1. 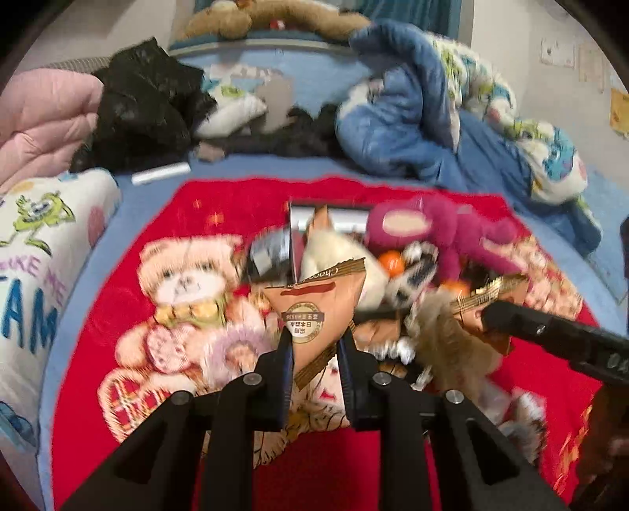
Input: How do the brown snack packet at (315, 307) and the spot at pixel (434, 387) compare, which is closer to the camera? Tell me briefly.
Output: The closer one is the brown snack packet at (315, 307).
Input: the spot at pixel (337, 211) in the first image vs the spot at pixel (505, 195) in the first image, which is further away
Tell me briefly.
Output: The spot at pixel (505, 195) in the first image is deeper.
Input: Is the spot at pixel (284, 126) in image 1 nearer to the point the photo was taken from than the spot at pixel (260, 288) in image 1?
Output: No
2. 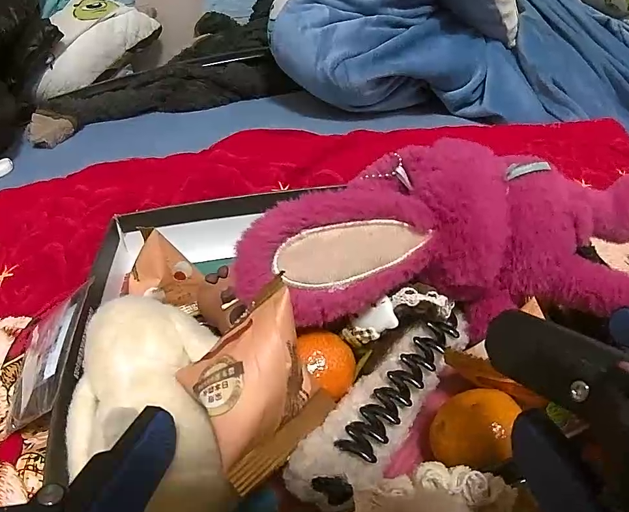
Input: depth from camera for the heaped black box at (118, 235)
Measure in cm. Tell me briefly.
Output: Looks like 25.0 cm.
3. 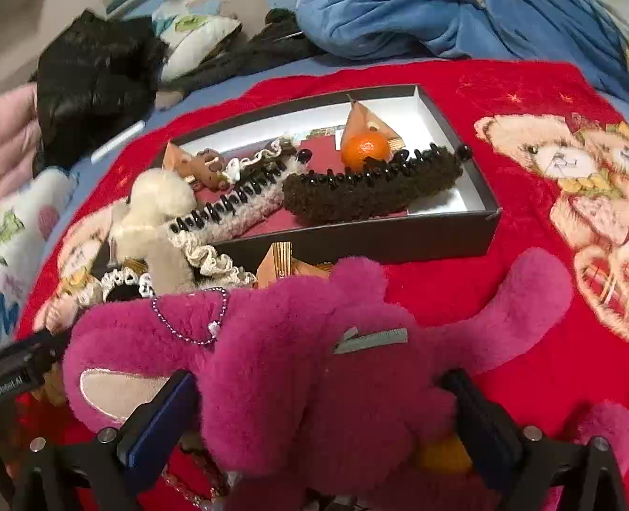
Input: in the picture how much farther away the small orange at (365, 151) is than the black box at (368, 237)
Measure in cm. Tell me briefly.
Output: The small orange at (365, 151) sits 4.8 cm further back.
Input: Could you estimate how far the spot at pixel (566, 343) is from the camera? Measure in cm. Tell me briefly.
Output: About 10.9 cm.
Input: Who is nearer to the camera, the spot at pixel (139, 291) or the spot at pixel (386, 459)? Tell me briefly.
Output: The spot at pixel (386, 459), it seems.
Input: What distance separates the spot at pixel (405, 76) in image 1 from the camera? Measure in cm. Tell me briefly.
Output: 49.5 cm, roughly.
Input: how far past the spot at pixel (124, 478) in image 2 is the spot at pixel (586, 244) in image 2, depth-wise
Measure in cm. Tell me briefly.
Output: Around 8.9 cm deeper.
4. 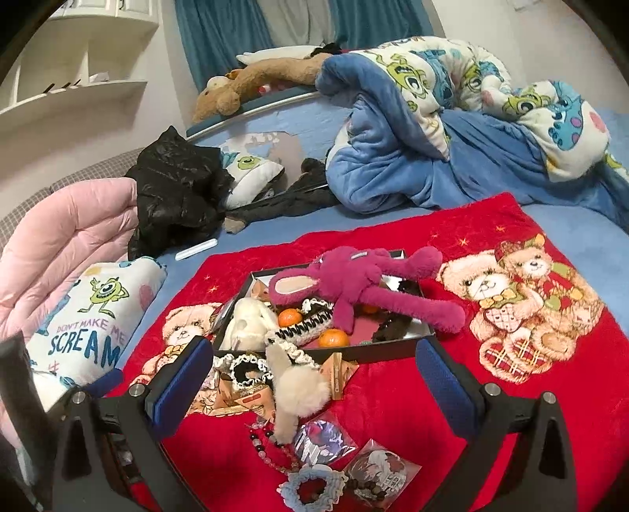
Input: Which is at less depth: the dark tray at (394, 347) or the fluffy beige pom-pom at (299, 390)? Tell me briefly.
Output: The fluffy beige pom-pom, by the look of it.
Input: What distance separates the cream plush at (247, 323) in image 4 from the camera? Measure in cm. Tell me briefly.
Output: The depth is 32.9 cm.
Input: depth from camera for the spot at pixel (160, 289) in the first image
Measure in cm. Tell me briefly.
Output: Maybe 23.1 cm.
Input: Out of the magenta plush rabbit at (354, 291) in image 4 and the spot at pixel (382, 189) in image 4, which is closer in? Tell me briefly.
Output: The magenta plush rabbit at (354, 291) in image 4 is nearer the lens.
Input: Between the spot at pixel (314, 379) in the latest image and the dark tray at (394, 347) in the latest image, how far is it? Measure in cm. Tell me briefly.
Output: approx 10.5 cm
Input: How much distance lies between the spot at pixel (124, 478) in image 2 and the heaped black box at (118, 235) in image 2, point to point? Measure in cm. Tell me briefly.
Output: Around 21.0 cm, point to point.
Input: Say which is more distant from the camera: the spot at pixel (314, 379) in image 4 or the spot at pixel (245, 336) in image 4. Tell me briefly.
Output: Farther: the spot at pixel (245, 336) in image 4
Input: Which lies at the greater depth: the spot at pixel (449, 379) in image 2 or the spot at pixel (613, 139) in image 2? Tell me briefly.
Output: Looks like the spot at pixel (613, 139) in image 2.
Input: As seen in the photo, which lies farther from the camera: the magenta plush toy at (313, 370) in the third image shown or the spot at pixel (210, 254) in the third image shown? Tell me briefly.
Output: The spot at pixel (210, 254) in the third image shown, by depth.
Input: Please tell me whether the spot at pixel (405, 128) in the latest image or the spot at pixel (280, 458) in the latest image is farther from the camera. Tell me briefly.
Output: The spot at pixel (405, 128) in the latest image is farther.
